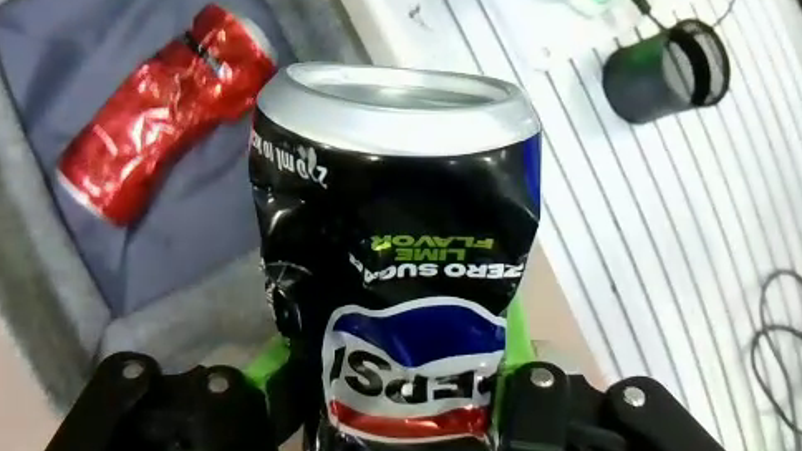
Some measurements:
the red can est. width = 5 centimeters
